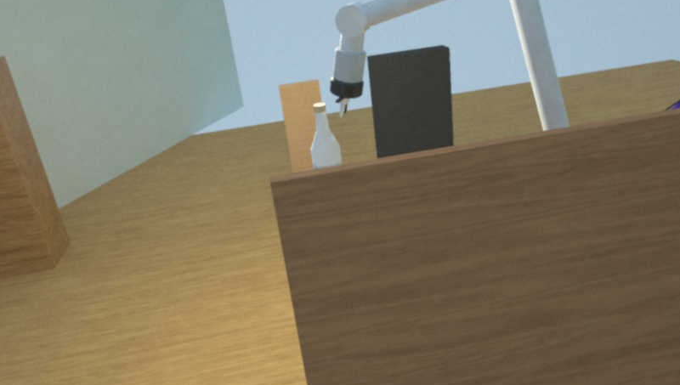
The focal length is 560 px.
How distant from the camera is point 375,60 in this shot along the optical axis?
2.738 meters

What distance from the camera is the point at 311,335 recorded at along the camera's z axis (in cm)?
75.0

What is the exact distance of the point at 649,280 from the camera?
2.651ft

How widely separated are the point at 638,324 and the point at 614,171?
0.267 m

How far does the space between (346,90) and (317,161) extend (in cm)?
21.4

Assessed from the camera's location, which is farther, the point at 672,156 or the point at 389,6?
the point at 389,6

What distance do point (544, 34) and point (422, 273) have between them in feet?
2.207

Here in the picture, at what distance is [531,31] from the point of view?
1140mm

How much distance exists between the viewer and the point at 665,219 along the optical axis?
2.532 feet

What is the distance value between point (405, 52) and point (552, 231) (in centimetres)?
217.3

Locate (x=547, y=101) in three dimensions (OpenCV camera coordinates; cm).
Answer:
(44.7, -19.5, 118.8)

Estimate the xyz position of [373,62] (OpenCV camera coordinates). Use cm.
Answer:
(16.6, -64.2, 273.9)

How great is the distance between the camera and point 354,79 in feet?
4.233

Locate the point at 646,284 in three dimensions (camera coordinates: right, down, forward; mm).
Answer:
(450, 135, 809)

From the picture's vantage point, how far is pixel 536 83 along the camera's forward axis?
118.5cm

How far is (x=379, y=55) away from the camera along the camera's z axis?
2.785 m

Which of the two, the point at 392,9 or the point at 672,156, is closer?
the point at 672,156

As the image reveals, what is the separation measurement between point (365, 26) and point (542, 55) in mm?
382

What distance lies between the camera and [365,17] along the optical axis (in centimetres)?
121.9

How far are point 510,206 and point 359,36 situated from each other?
671mm
